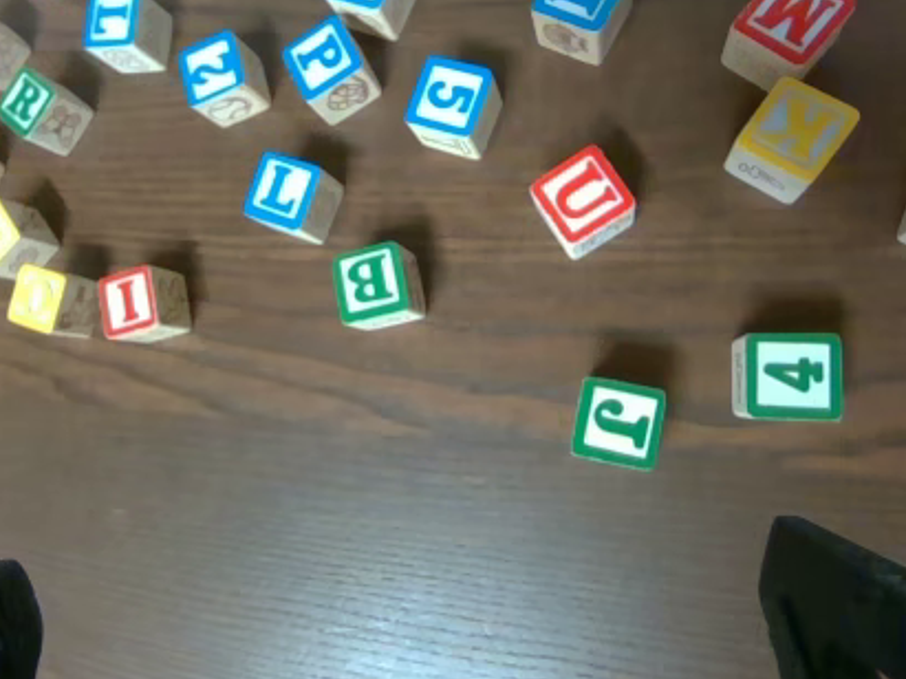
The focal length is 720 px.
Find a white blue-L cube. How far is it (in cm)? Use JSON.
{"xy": [296, 195], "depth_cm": 31.4}
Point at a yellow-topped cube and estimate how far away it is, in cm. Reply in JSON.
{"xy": [794, 133], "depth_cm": 25.4}
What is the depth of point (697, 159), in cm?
29.2
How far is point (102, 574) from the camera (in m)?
0.365
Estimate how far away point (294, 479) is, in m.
0.336
